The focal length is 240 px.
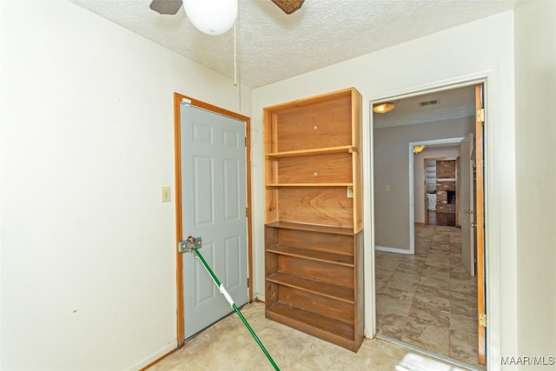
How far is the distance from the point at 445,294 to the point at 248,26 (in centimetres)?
343

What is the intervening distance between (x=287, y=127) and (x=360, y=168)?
864 mm

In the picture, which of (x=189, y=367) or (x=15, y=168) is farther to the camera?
(x=189, y=367)

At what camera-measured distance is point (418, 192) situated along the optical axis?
7.67 metres

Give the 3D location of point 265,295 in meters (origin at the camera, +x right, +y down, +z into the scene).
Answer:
(-0.13, 1.10, 2.42)

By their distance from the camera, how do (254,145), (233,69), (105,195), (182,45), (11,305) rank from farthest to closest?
1. (254,145)
2. (233,69)
3. (182,45)
4. (105,195)
5. (11,305)

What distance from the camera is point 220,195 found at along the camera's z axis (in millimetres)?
2365

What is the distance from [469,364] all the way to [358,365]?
2.64 feet

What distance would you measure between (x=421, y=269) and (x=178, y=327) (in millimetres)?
3482

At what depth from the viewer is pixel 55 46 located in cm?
138

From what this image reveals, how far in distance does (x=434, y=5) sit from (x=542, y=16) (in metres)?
0.53

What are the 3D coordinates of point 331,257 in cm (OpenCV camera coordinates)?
(46, 62, 211)

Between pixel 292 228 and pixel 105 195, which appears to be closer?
pixel 105 195

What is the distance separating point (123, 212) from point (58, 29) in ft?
3.70

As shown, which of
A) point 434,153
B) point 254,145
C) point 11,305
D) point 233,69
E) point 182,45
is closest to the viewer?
point 11,305

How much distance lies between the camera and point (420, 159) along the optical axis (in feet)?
24.9

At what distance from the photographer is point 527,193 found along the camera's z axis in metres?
1.39

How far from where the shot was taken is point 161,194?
1.89m

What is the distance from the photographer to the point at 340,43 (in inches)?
74.9

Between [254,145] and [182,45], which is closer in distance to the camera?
[182,45]

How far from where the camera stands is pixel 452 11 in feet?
5.08

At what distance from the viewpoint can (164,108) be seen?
1.91m

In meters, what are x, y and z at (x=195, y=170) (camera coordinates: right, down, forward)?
(-0.73, -0.13, 2.14)
